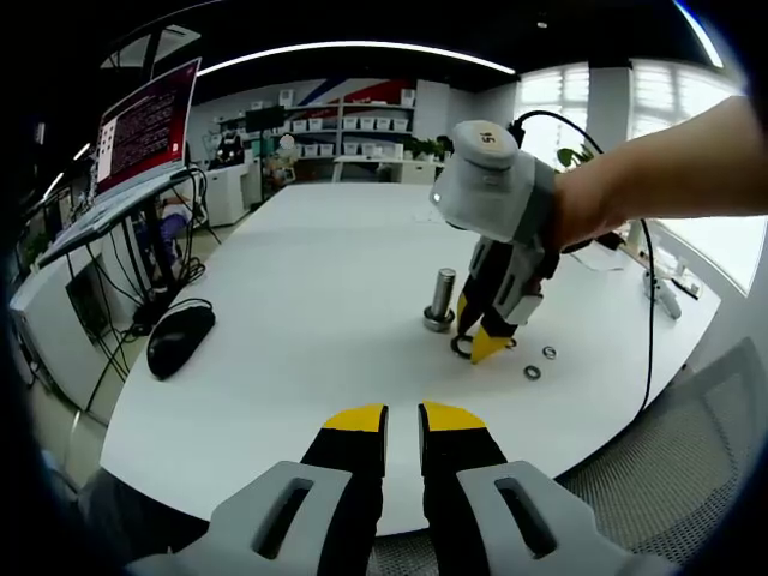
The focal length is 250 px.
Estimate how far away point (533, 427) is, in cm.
17.5
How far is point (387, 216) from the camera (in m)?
0.629
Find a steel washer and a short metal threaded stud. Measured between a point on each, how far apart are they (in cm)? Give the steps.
Steel washer: pixel (461, 346), depth ≈ 26.0 cm
Short metal threaded stud: pixel (442, 300), depth ≈ 26.5 cm
Difference across the image ≈ 5.3 cm
Depth difference = 26.5 - 26.0 = 0.5 cm
Total distance = √(difference across the image² + depth difference²) = √(5.3² + 0.5²) = 5.3 cm
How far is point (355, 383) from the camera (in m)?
0.213
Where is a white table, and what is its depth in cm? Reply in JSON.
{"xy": [325, 252], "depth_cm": 42.7}
